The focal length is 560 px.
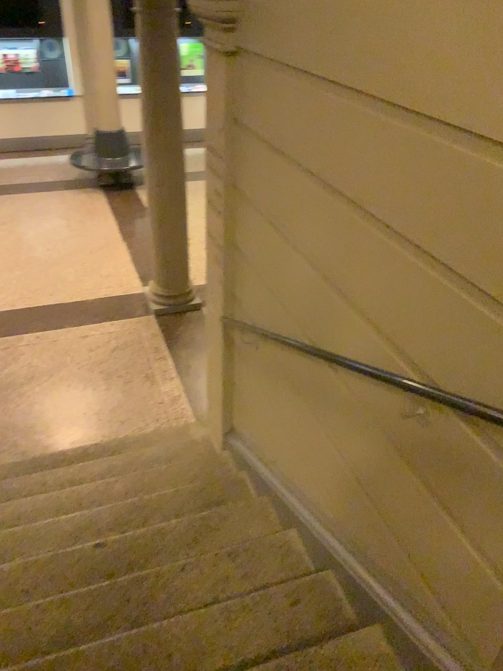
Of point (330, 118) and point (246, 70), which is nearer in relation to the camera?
point (330, 118)

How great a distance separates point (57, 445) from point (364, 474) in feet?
9.56

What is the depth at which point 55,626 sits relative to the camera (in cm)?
213

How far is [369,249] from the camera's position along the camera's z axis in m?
1.59

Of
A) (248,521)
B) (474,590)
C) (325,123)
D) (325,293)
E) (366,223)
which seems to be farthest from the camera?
(248,521)

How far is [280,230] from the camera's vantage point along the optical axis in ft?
7.11

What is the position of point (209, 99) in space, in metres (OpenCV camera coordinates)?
(-0.19, -1.07, 2.61)

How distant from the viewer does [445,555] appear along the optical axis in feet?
4.86

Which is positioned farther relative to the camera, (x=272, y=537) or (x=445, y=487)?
(x=272, y=537)

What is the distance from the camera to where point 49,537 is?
284cm

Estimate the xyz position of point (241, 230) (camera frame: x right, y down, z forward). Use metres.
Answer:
(-0.04, -0.45, 2.59)

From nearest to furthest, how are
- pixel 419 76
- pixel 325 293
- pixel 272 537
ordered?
pixel 419 76
pixel 325 293
pixel 272 537

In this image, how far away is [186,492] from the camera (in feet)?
10.4

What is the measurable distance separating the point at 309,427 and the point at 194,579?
32.1 inches

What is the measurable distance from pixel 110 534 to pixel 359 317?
1833mm

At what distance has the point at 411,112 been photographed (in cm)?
132

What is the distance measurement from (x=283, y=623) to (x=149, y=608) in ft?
1.77

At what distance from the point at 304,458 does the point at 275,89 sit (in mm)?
1447

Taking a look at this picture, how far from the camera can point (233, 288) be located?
2.83 meters

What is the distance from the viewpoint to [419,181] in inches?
52.0

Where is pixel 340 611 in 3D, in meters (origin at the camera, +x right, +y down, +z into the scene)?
(0.33, 1.03, 2.04)

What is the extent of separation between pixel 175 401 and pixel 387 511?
3204mm

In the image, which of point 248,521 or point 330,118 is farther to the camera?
point 248,521
